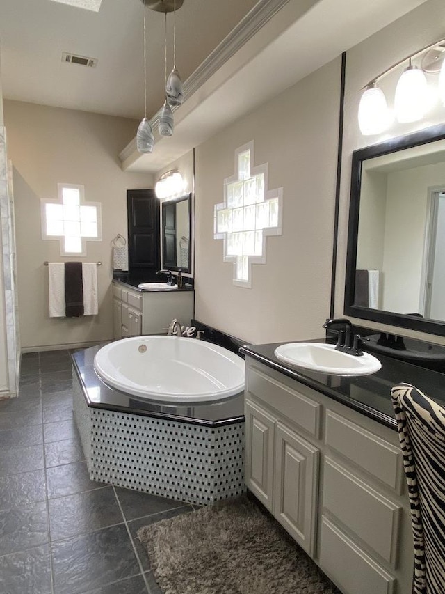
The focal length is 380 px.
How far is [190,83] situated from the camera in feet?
8.63

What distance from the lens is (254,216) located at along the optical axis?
2785 millimetres

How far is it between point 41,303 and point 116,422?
3.13 m

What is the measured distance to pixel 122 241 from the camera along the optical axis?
4961 mm

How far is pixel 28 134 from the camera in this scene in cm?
438

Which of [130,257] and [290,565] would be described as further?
[130,257]

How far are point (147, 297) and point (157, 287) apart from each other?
1.20 ft

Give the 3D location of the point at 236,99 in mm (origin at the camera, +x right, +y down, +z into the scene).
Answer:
(89, -1296, 2510)

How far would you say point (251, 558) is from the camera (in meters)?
1.56

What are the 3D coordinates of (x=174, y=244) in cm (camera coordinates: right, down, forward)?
(-55, -61, 439)

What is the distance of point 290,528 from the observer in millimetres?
1511

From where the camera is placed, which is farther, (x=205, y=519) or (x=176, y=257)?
(x=176, y=257)

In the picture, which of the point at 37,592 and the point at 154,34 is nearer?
the point at 37,592

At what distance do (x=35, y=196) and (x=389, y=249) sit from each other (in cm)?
414

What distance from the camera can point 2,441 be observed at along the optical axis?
2523 millimetres

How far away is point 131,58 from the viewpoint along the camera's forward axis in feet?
10.6

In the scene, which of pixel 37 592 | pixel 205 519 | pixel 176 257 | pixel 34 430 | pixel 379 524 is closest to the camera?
pixel 379 524

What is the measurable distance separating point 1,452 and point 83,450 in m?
0.50

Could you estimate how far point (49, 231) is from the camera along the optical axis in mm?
4609

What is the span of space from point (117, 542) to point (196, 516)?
0.37 m

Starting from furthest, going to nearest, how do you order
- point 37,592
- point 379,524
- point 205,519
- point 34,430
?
1. point 34,430
2. point 205,519
3. point 37,592
4. point 379,524

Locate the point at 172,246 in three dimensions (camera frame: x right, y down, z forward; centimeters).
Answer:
(-59, -59, 446)

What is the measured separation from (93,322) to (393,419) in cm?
442
